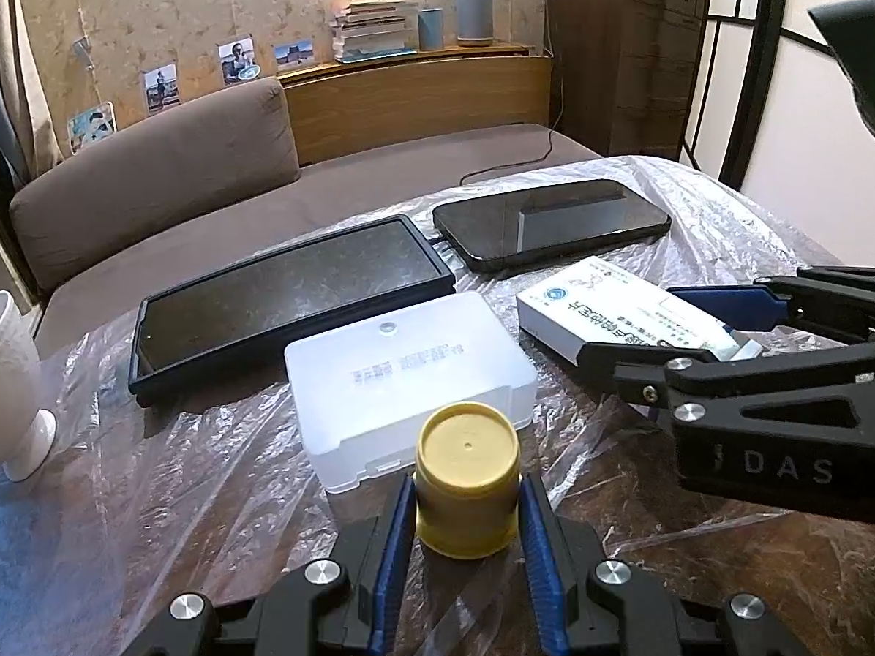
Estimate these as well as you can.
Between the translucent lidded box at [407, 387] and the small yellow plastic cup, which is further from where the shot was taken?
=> Between the translucent lidded box at [407, 387] and the small yellow plastic cup, the one that lies farther from the camera is the translucent lidded box.
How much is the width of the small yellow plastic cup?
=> The width across the small yellow plastic cup works out to 1.0 in.
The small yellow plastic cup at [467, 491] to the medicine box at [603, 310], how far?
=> The small yellow plastic cup and the medicine box at [603, 310] sit about 4.0 in from each other.
